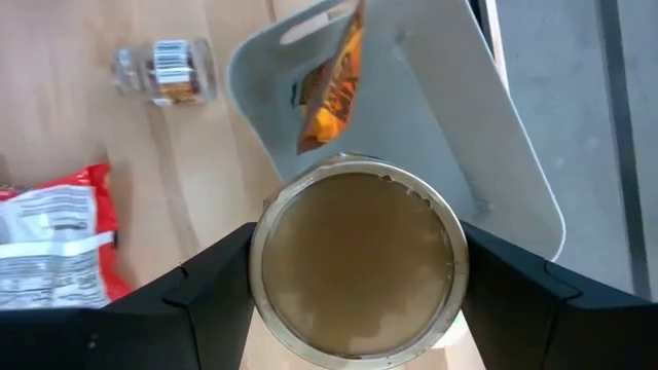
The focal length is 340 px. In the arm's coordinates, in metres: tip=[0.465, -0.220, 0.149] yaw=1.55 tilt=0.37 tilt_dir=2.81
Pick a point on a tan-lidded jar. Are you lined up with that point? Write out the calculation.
Tan-lidded jar: pixel (360, 257)
Going straight down, the gripper lands at: (359, 240)
Error right in the image ~ -0.004 m
Error up in the image ~ -0.001 m
Image right, in the arm's axes = (cos(yaw), sin(yaw)) = (cos(1.55), sin(1.55)) = (0.021, 1.000)
Image up, in the arm's axes = (-sin(yaw), cos(yaw)) = (-1.000, 0.021)
Move = error right * image right + error up * image up = -0.004 * (0.021, 1.000) + (-0.001) * (-1.000, 0.021) = (0.001, -0.004) m
Goal = tip + move = (0.465, -0.220) + (0.001, -0.004) = (0.466, -0.224) m
Distance to move = sqrt(0.001**2 + (-0.004)**2) = 0.004 m
Lined up (within 0.02 m)? 0.004 < 0.02, so yes
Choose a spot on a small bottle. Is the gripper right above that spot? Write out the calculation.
Small bottle: pixel (162, 70)
Going straight down, the gripper lands at: (359, 240)
Error right in the image ~ -0.100 m
Error up in the image ~ 0.085 m
Image right, in the arm's axes = (cos(yaw), sin(yaw)) = (cos(1.55), sin(1.55)) = (0.021, 1.000)
Image up, in the arm's axes = (-sin(yaw), cos(yaw)) = (-1.000, 0.021)
Move = error right * image right + error up * image up = -0.100 * (0.021, 1.000) + 0.085 * (-1.000, 0.021) = (-0.087, -0.098) m
Goal = tip + move = (0.465, -0.220) + (-0.087, -0.098) = (0.378, -0.318) m
Distance to move = sqrt((-0.087)**2 + (-0.098)**2) = 0.131 m
Lined up (within 0.02 m)? 0.131 >= 0.02, so no
